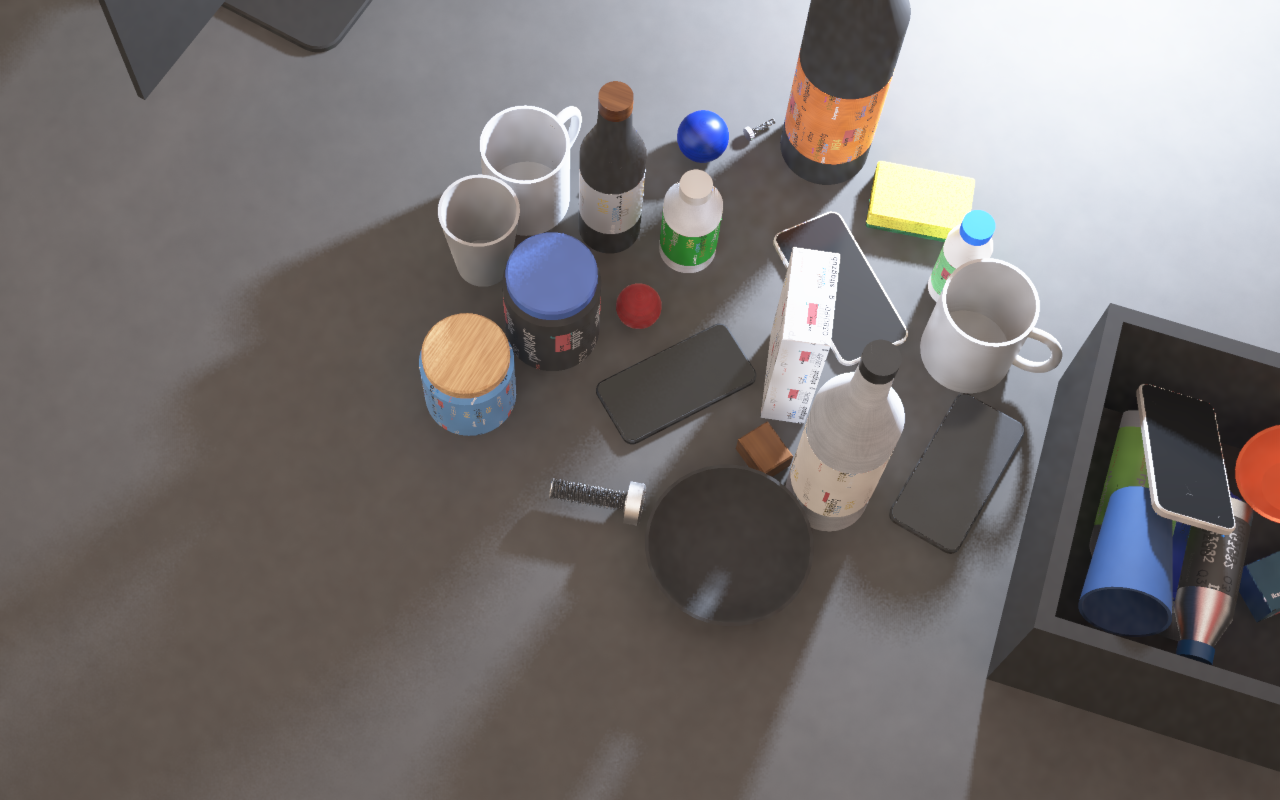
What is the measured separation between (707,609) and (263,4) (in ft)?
2.509

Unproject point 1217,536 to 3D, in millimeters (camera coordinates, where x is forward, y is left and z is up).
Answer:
(1472, -484, -114)

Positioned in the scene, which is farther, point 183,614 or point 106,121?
point 106,121

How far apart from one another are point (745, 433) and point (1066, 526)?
0.328 metres

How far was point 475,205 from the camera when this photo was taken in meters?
1.635

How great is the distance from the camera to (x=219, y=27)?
1.770 metres

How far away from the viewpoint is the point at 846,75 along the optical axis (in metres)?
1.550

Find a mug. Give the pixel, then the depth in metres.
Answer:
[532, 156], 1.710 metres

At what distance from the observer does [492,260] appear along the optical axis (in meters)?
1.610

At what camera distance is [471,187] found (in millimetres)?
1609

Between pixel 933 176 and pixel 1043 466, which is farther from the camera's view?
pixel 933 176

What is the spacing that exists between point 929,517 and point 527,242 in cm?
43.9

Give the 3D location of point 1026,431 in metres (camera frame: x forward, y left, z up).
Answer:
(1.635, -0.360, -0.029)

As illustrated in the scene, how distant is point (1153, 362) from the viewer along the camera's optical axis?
153.9 cm

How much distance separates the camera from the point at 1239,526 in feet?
4.844

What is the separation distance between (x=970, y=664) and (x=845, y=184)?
1.604 ft

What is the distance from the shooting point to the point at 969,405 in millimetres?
1634
